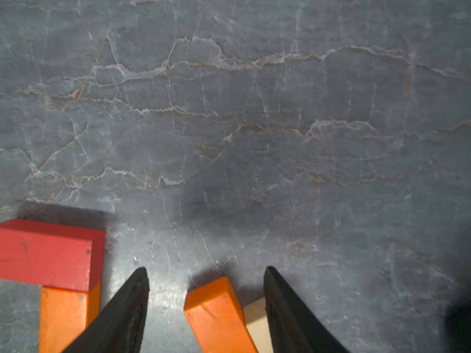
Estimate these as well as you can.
horizontal and vertical gripper correction for the orange block near x=212, y=306	right: 0.3 centimeters and down: 2.9 centimeters
sideways move to the red rectangular block near x=53, y=255	left: 9.0 centimeters
the red rectangular block near x=53, y=255 ahead of fingertips along the gripper's pointing direction	1.9 centimeters
the orange block near x=212, y=306 depth along approach from fingertips	0.7 centimeters
